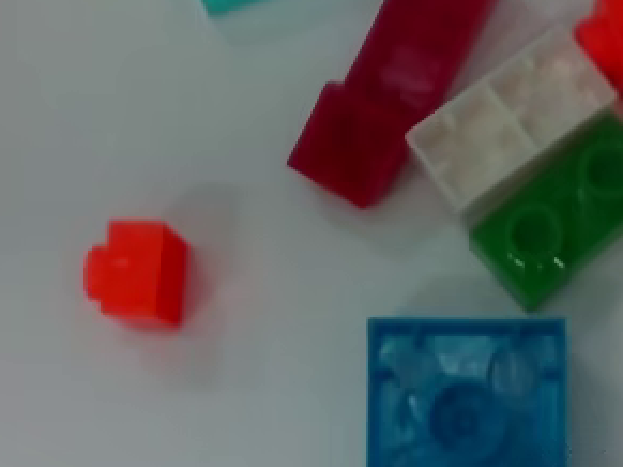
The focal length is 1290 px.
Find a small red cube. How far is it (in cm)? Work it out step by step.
Position in the image: (135, 273)
Opposite edges: (131, 322), (139, 221)
Size in the image = sqrt((139 - 131)^2 + (322 - 221)^2) = 101 px
Actual size: about 1.6 cm
Depth = focal length * actual size / size in the image = 1290 * 1.6 / 101 = 20.4 cm
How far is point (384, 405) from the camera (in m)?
0.203
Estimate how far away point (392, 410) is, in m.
0.202
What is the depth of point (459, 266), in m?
0.217
